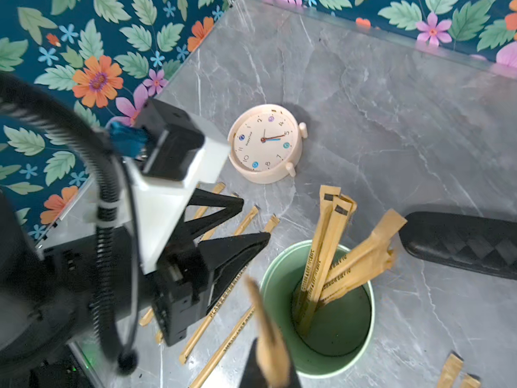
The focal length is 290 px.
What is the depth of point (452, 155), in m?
0.42
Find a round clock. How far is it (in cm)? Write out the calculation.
Position in the image: (267, 136)
Opposite edges: (253, 181), (277, 105)
Apparent size = sqrt((277 - 253)^2 + (181 - 105)^2) = 80 px
Real size ≈ 13.1 cm
Depth = focal length * real size / apparent size = 290 * 13.1 / 80 = 47.5 cm
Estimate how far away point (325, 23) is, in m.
0.58
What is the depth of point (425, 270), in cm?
37.4
